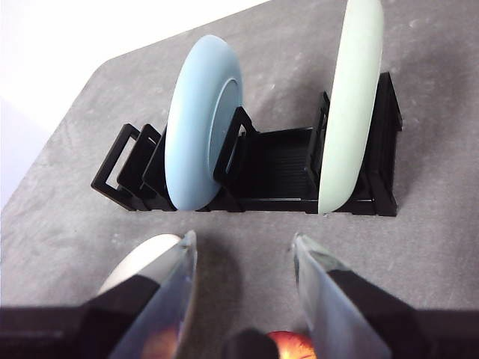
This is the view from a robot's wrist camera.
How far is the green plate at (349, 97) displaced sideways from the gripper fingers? Right by 67mm
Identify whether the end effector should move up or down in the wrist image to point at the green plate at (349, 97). Up
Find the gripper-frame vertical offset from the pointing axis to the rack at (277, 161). Down by 67mm
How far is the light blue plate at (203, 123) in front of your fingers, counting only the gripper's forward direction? ~199mm
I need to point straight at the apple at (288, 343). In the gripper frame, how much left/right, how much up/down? Right by 33mm and down by 137mm
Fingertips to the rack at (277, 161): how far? ~318mm
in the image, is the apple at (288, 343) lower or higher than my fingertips Lower
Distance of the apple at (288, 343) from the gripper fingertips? ~161mm
